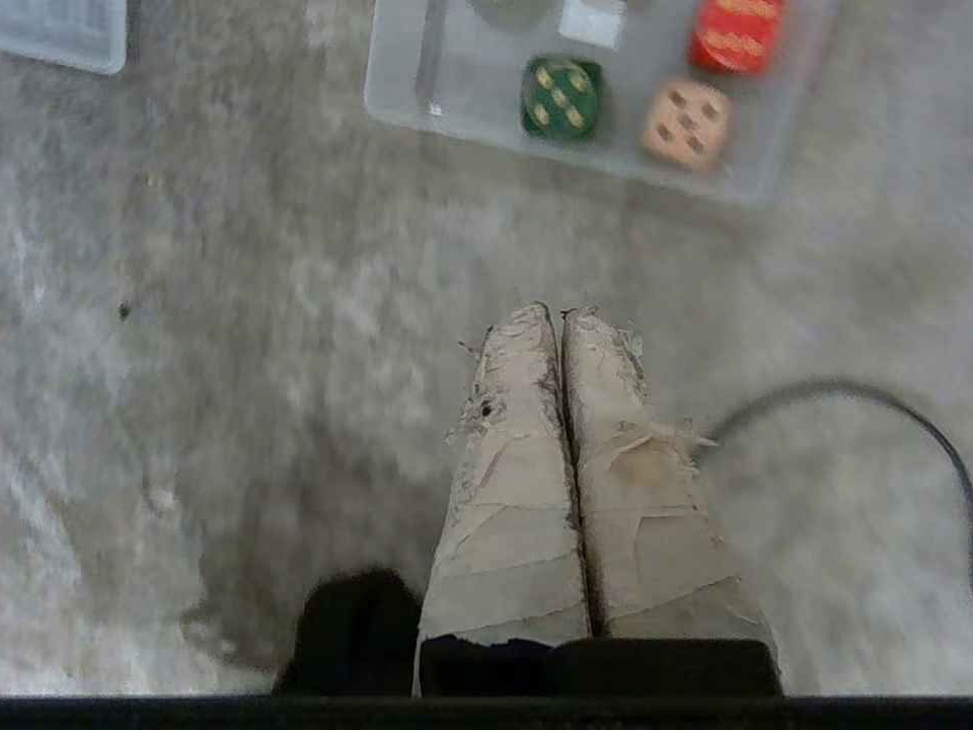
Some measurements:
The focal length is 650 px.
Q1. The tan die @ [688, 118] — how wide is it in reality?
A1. It measures about 5.3 cm.

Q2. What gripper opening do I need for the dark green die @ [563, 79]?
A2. 5.3 cm wide.

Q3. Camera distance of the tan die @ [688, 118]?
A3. It's 42.1 cm away.

